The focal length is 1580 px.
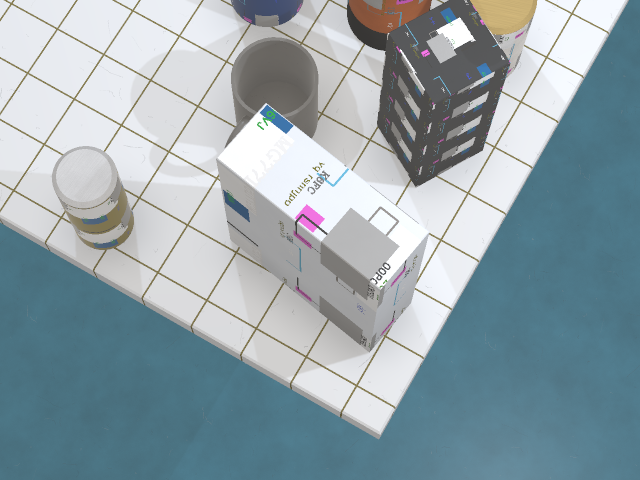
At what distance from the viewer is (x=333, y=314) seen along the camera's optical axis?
134.6 cm

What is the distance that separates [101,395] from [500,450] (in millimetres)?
533

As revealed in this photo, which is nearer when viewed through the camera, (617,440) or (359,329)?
(359,329)

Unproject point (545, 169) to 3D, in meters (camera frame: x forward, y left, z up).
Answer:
(2.188, -0.313, 0.098)

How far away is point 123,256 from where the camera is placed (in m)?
1.394

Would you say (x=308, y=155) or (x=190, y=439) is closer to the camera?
(x=308, y=155)

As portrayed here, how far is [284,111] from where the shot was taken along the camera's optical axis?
142.8 centimetres

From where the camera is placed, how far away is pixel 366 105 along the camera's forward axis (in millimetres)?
1434

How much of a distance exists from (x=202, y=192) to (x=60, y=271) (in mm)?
779

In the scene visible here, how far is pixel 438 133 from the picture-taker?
50.88 inches

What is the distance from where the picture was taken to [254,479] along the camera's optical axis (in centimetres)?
206.9

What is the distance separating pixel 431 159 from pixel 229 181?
0.715 feet

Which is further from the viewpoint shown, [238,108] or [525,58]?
[525,58]

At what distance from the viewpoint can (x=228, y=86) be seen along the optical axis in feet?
4.720

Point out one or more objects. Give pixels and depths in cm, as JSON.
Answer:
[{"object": "can", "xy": [93, 197], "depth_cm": 126.9}]

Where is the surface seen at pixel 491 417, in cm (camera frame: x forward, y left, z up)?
(209.3, -22.7, -23.5)

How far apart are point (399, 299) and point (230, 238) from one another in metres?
0.181

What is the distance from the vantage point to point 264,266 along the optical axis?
54.62 inches
